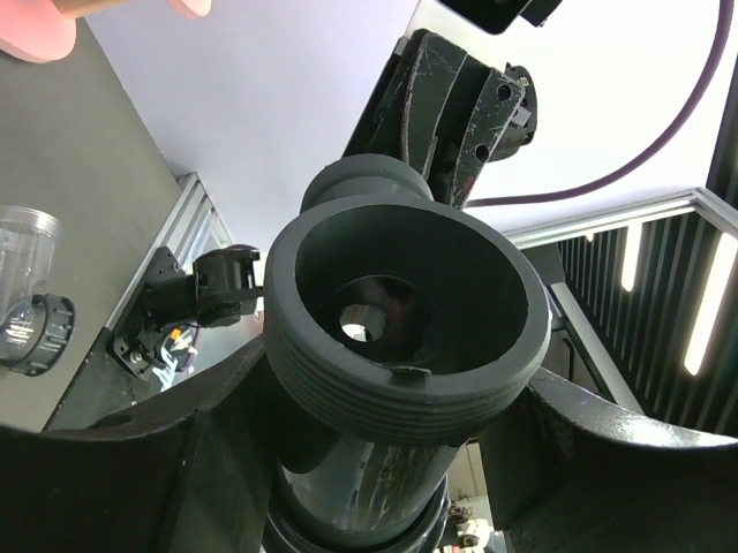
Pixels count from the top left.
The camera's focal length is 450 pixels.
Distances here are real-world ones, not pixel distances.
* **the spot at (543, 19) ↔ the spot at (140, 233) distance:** 556 mm
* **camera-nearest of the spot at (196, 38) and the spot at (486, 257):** The spot at (486, 257)
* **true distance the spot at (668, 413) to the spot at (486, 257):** 3964 mm
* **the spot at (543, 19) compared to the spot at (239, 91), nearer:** The spot at (543, 19)
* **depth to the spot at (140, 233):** 604 mm
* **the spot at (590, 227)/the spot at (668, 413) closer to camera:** The spot at (590, 227)
